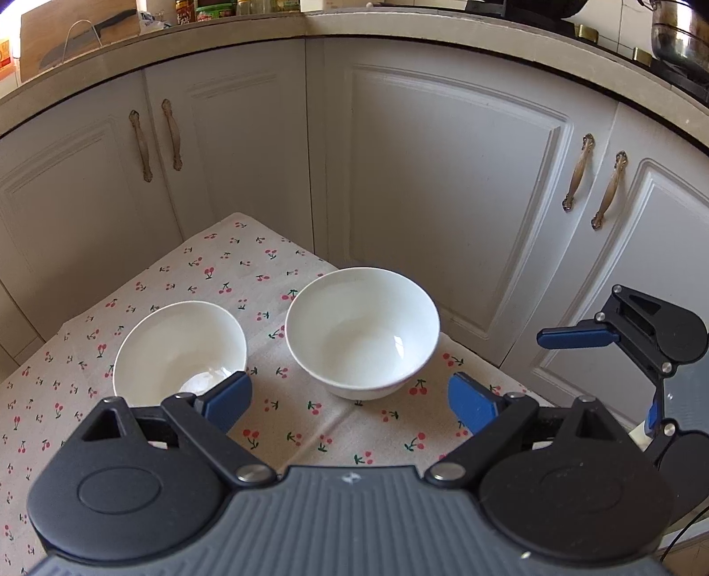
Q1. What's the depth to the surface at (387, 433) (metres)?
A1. About 0.23m

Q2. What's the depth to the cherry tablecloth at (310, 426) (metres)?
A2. About 0.23m

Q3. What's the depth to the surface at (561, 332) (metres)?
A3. About 0.19m

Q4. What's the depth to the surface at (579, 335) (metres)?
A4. About 0.17m

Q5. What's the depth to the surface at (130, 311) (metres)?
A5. About 0.30m

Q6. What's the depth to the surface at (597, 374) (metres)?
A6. About 0.56m

